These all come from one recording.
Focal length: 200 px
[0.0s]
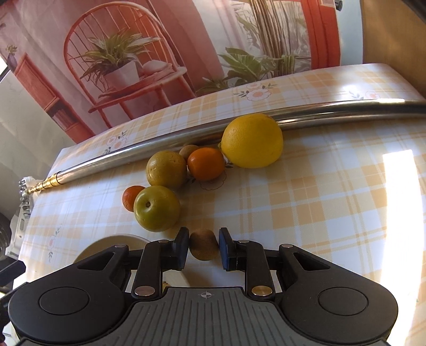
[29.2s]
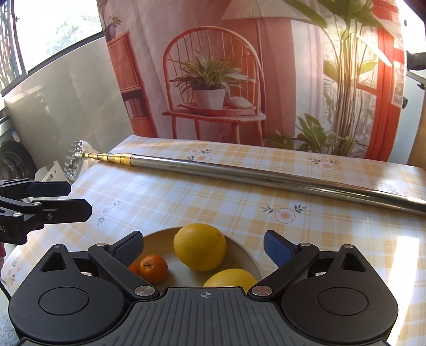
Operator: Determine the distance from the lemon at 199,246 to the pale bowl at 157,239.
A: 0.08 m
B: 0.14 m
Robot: A
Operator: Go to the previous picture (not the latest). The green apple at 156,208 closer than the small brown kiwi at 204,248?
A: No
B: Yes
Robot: A
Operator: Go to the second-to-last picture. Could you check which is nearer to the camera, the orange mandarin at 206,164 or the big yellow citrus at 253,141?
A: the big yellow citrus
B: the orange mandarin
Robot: A
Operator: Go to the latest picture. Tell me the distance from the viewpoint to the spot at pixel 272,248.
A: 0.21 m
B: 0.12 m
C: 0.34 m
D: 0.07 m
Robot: B
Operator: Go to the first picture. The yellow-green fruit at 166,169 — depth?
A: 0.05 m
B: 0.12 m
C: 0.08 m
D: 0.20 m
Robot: D
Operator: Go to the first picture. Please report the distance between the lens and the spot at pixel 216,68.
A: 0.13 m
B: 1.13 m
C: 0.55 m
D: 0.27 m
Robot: C
